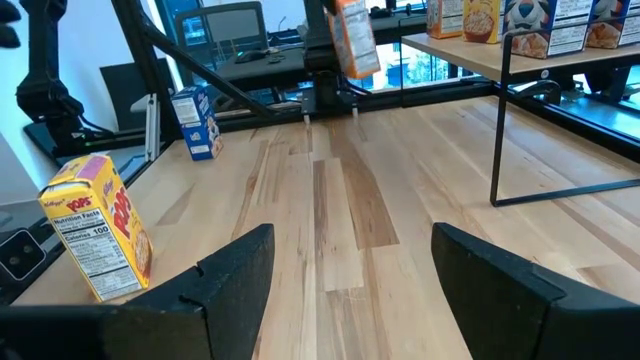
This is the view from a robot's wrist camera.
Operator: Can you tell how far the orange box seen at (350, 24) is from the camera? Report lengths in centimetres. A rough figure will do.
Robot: Around 46 centimetres
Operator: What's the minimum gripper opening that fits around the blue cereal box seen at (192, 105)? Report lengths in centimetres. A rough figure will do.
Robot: Around 6 centimetres
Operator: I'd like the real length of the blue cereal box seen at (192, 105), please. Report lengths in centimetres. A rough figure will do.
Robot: Around 13 centimetres
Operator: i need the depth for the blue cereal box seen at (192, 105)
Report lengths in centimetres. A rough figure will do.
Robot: Around 55 centimetres
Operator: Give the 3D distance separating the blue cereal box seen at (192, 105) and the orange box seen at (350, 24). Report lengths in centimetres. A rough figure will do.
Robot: Around 30 centimetres
